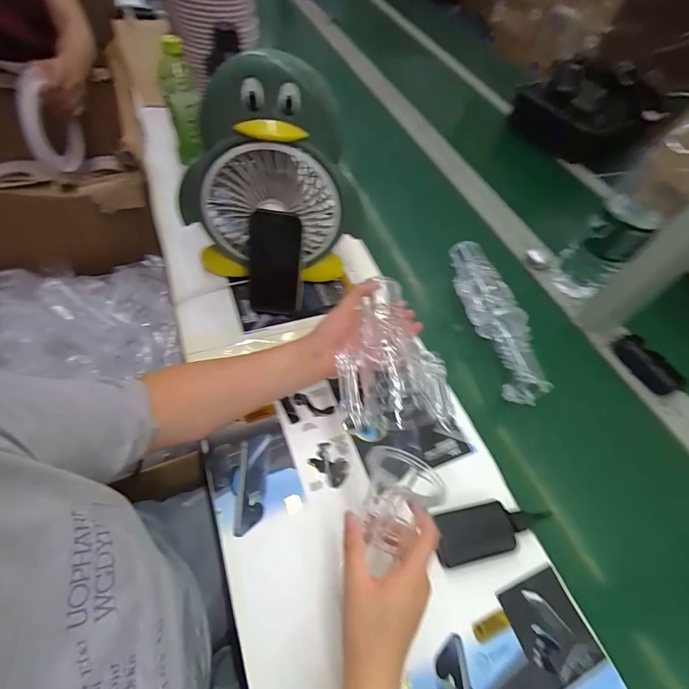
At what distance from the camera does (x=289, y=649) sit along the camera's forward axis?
35.8cm

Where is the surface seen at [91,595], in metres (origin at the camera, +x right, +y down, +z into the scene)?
(-0.172, 0.170, 0.254)

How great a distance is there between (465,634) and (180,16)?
4.244ft

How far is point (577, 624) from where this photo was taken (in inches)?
15.59

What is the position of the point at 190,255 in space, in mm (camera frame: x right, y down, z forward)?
(-245, -142, 596)

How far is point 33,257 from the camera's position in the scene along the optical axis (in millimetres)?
678

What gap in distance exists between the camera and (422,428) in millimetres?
488

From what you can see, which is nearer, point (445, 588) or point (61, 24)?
point (445, 588)

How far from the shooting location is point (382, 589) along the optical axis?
30.3 centimetres

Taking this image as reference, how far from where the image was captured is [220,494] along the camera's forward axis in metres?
0.42

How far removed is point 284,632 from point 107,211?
0.74 m

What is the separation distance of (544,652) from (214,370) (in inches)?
17.91

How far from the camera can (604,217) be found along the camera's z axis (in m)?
0.61

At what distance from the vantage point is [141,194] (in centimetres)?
73.5

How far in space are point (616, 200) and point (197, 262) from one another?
68.1 cm

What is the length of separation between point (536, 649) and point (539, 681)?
0.082ft

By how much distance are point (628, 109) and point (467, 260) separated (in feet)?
2.56

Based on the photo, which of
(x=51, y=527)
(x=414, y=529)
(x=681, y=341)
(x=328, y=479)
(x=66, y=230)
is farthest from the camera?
(x=681, y=341)

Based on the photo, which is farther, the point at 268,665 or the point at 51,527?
the point at 268,665

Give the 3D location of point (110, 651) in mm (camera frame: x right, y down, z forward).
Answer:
(-157, 206, 251)

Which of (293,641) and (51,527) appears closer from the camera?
(51,527)

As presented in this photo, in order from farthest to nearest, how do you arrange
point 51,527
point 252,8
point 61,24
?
point 61,24 → point 252,8 → point 51,527
